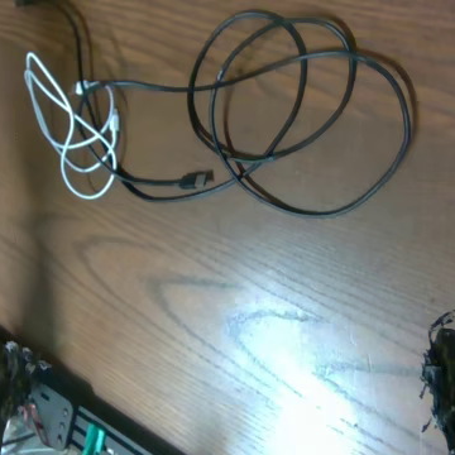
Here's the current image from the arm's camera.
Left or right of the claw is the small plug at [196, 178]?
left
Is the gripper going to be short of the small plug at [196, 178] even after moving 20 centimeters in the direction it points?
yes
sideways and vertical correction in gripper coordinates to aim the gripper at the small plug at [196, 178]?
left 1.7 centimeters, down 5.8 centimeters
